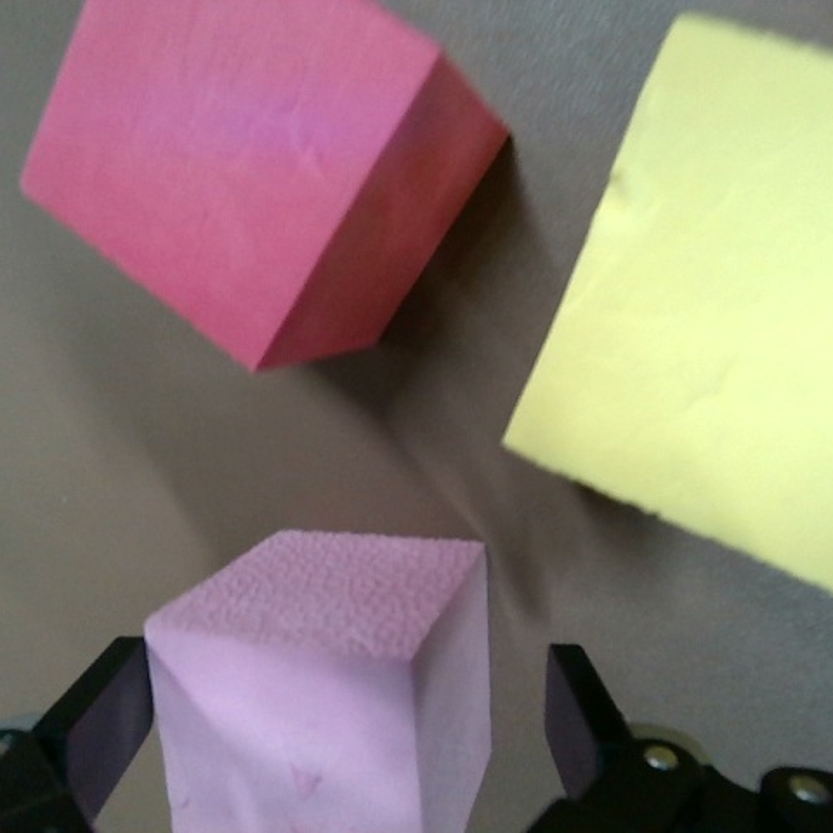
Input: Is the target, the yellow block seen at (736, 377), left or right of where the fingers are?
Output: right
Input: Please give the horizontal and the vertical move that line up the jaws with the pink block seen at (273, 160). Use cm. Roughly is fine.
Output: left 1 centimeter; up 11 centimeters
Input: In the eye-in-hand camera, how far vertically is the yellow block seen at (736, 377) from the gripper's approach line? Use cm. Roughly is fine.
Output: up 7 centimeters
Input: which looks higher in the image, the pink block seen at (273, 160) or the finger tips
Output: the pink block seen at (273, 160)
